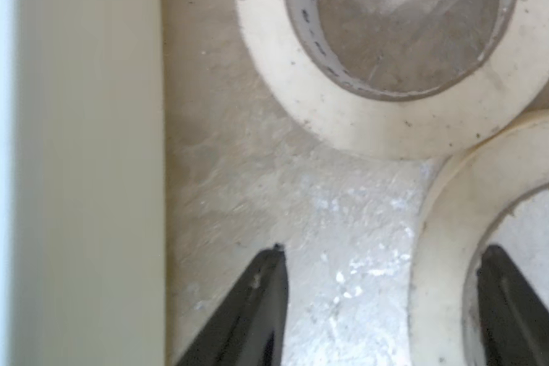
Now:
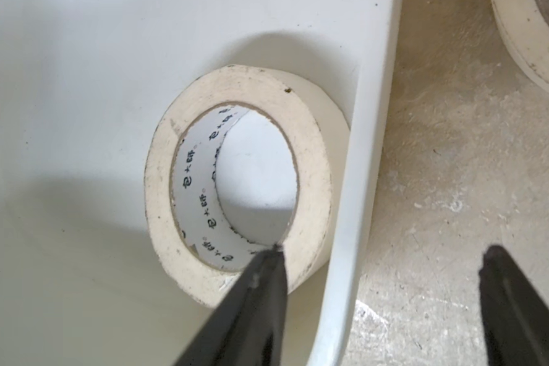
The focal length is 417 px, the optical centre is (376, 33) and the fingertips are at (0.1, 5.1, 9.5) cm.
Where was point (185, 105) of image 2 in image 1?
out of view
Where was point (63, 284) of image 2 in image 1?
out of view
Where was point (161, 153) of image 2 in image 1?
out of view
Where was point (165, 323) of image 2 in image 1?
out of view
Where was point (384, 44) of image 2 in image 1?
[5, 162]
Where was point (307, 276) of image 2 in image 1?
out of view
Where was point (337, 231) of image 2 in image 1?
out of view
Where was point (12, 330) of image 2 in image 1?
out of view
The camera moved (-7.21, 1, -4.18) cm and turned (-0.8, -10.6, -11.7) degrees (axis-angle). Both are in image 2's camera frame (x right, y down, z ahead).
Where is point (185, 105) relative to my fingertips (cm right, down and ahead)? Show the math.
Same point in image 1: out of view, so can't triangulate
Depth ≈ 23.2 cm
Right of the camera ≈ -10.6 cm
Down from the camera ≈ 3.7 cm
From the fingertips = (right, down, depth) − fingertips = (-10.6, 3.7, 23.2) − (0.1, 5.1, 9.5) = (-10.7, -1.4, 13.7) cm
Between the fingers? no
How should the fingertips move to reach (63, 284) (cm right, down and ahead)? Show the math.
Same point in image 1: out of view, so can't triangulate
Depth ≈ 25.7 cm
Right of the camera ≈ -19.3 cm
Down from the camera ≈ 14.5 cm
From the fingertips = (right, down, depth) − fingertips = (-19.3, 14.5, 25.7) − (0.1, 5.1, 9.5) = (-19.4, 9.4, 16.2) cm
Between the fingers? no
